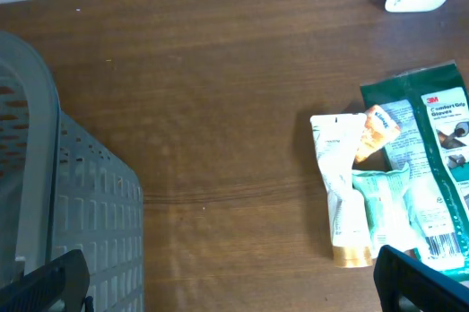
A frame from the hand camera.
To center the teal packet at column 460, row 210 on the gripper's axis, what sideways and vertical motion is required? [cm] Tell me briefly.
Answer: The gripper should go 30.5 cm right and 15.7 cm down.
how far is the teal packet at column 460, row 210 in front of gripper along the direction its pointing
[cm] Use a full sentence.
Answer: In the pointing direction, the distance still to close between the jaws and the teal packet at column 460, row 210 is 24.9 cm.
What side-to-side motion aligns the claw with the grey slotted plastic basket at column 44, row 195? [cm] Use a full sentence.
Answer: Relative to the jaws, the side-to-side position of the grey slotted plastic basket at column 44, row 195 is 10.8 cm left.
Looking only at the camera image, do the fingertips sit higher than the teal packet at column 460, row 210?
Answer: No.
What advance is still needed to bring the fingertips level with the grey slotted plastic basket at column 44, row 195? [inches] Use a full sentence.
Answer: Along the tool axis, the grey slotted plastic basket at column 44, row 195 sits beyond the tool tip by 2.7 in.
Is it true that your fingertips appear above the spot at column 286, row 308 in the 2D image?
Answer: Yes.
